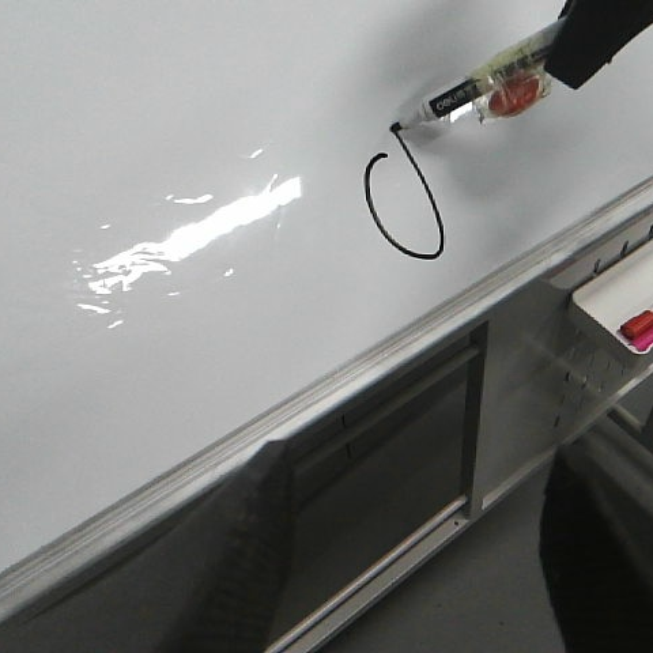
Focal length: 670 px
**Question:** how much further forward from the fingertips to the whiteboard near 191,264
**Answer:** approx. 22.3 cm

**Question:** How far left/right must the TCP travel to sit in line with the whiteboard near 191,264?
**Answer:** left 11.1 cm

